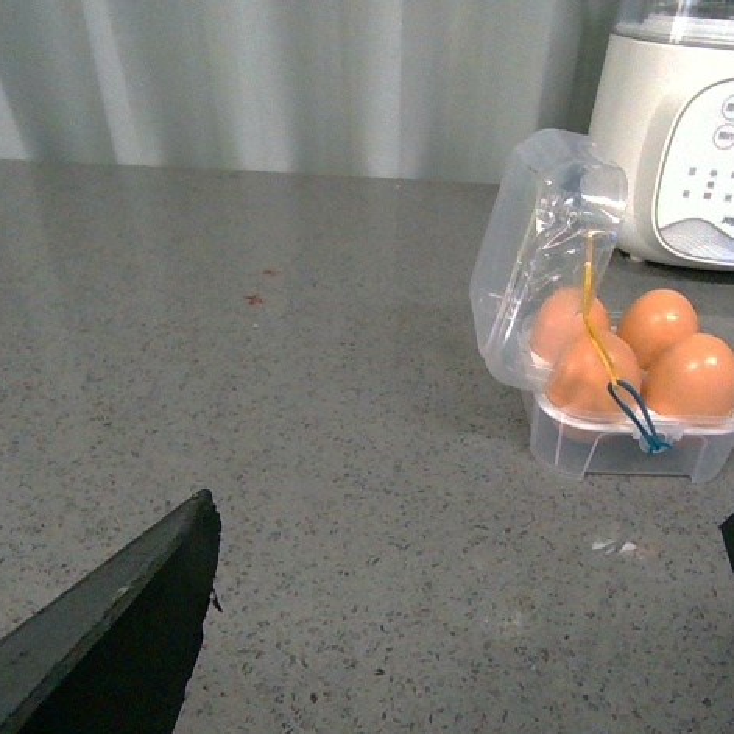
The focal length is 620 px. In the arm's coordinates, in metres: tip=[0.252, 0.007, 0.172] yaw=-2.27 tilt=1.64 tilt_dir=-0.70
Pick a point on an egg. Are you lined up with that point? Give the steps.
Egg: pixel (692, 381)
Going straight down, the gripper lands: below the picture
Error right in the picture ≈ 0.110 m
Error up in the picture ≈ 0.155 m
Picture right, in the arm's axes = (cos(yaw), sin(yaw)) = (cos(-2.27), sin(-2.27)) = (-0.644, -0.765)
Picture up, in the arm's axes = (-sin(yaw), cos(yaw)) = (0.765, -0.644)
Move = error right × picture right + error up × picture up = 0.110 × (-0.644, -0.765) + 0.155 × (0.765, -0.644) = (0.048, -0.184) m
Goal = tip + move = (0.252, 0.007) + (0.048, -0.184) = (0.300, -0.177) m
Distance to move = √(0.048² + (-0.184)²) = 0.190 m
Lined up (within 0.02 m)? 0.190 ≥ 0.02, so no
